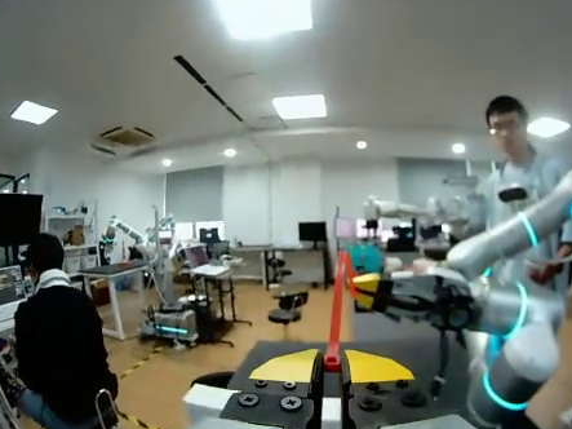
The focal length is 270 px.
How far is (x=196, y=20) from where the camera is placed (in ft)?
5.05

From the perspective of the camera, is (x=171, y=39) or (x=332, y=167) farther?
(x=332, y=167)

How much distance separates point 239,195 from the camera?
16.965ft

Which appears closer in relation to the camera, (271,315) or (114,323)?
(271,315)

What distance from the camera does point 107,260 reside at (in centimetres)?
412.4

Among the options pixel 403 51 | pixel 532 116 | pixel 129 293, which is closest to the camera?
pixel 403 51

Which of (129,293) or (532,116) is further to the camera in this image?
(129,293)

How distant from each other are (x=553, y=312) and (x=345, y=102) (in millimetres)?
3219

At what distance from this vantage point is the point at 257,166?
5157 millimetres

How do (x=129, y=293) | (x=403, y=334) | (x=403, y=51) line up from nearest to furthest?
1. (x=403, y=334)
2. (x=403, y=51)
3. (x=129, y=293)

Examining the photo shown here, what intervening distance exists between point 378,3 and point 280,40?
2.736 feet

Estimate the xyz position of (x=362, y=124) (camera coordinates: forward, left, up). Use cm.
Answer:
(378.3, -107.9, 134.4)

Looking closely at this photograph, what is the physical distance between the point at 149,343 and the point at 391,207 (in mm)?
2751

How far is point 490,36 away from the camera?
4.490 ft

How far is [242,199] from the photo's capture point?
5159mm

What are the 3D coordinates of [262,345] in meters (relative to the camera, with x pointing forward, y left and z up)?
(0.862, 0.093, -0.444)

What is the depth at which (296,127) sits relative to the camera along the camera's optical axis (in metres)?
3.92

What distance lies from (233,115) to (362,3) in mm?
2360

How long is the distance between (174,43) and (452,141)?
13.817ft

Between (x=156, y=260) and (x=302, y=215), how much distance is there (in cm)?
286.4

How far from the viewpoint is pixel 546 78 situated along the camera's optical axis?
1558mm

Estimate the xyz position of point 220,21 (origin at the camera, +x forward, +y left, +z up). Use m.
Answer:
(1.592, 0.548, 1.395)

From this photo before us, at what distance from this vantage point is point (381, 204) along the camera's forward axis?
2.11 m
